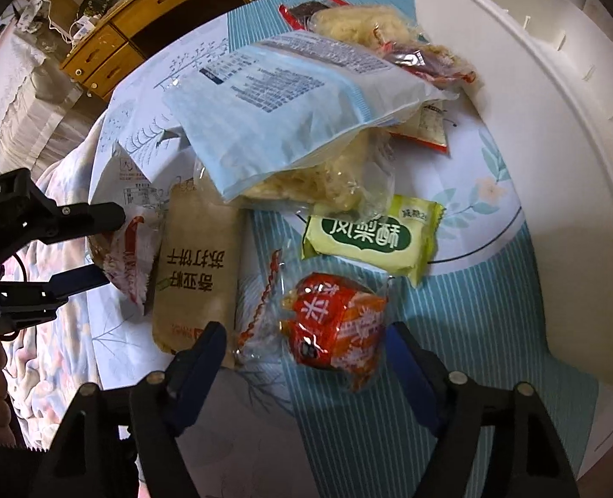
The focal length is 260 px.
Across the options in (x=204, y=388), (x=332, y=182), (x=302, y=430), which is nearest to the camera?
(x=204, y=388)

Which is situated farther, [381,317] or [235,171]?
[381,317]

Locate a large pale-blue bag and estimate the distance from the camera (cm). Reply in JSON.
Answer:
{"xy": [288, 104], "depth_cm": 9.4}

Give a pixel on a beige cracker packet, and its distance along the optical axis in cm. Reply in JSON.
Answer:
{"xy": [197, 269], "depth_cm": 14.8}

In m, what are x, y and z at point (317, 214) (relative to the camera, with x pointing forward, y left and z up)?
(0.130, -0.006, 0.017)

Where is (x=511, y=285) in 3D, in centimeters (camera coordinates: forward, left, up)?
(11.6, -12.1, -2.1)

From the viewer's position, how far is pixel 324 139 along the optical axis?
96 millimetres

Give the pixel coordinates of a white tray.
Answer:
[538, 175]

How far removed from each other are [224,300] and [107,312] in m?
0.14

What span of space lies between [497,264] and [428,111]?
10.2 cm

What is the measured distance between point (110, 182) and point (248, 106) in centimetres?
11.1

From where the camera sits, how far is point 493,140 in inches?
5.19

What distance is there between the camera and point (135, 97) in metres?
0.24

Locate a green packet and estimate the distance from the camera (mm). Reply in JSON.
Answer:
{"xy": [372, 235], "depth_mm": 124}

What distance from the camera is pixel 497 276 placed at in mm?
120

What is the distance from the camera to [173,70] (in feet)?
0.76

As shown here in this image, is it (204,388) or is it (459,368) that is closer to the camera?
(204,388)

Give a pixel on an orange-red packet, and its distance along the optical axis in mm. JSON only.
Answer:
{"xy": [335, 324], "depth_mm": 106}

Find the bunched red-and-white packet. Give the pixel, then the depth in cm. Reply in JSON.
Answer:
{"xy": [131, 252], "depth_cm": 12.6}

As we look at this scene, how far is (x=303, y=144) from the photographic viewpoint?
0.09 metres

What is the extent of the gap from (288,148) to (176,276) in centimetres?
11.1

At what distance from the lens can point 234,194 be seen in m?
0.09

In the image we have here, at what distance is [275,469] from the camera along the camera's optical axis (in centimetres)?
12.6
